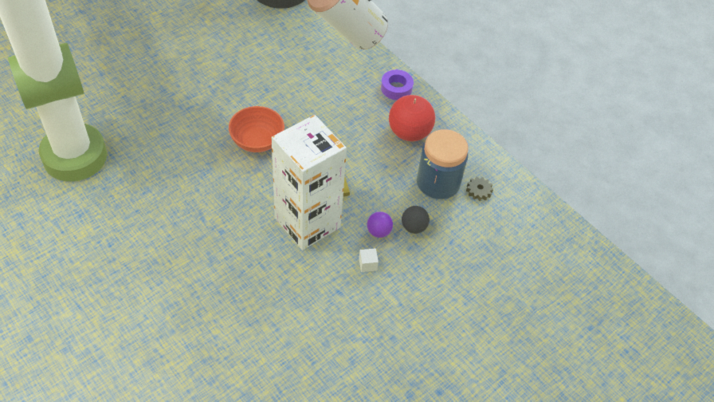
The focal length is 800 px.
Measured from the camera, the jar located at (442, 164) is 1.21 m away.
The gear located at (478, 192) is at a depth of 1.28 m.
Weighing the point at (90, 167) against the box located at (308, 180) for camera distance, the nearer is the box located at (308, 180).
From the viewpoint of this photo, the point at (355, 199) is 1.27 m away.
